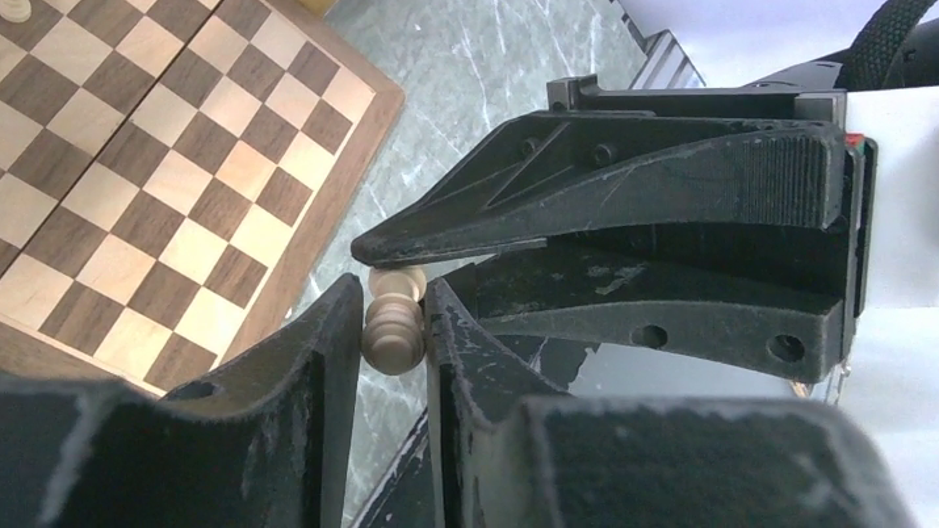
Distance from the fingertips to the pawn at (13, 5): 284mm.
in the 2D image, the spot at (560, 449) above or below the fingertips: Below.
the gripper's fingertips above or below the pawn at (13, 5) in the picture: Below.
